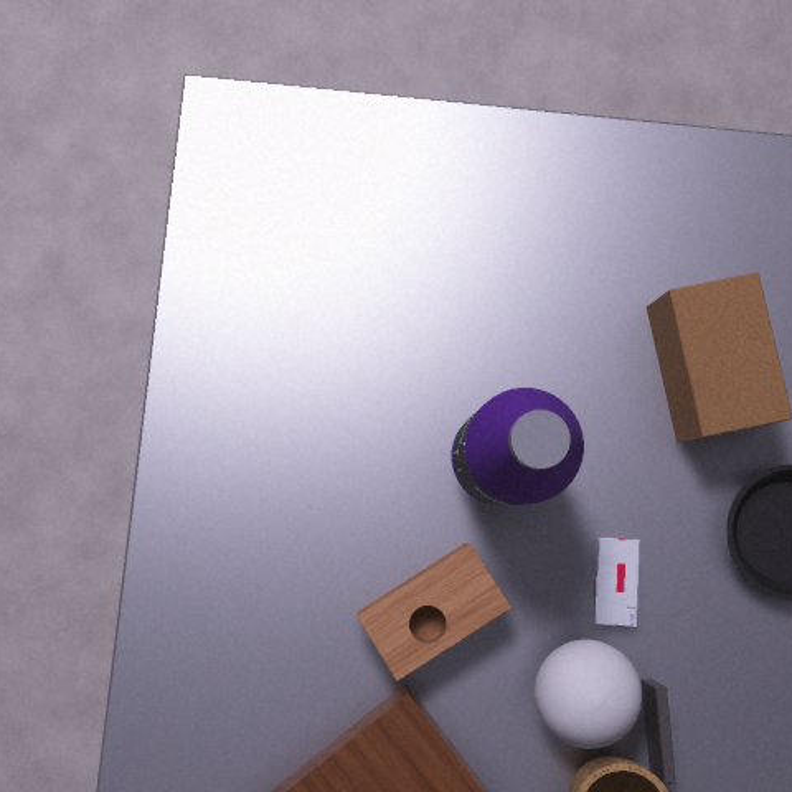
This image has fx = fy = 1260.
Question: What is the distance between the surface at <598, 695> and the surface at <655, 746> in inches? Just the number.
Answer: 3

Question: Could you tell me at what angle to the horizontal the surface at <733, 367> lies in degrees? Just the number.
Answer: 0

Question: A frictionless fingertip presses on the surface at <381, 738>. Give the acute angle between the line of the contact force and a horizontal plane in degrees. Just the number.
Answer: 90

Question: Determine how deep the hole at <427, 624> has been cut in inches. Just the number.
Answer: 1

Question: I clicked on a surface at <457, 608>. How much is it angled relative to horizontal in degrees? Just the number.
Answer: 0

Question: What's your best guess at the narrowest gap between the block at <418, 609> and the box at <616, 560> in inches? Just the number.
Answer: 2

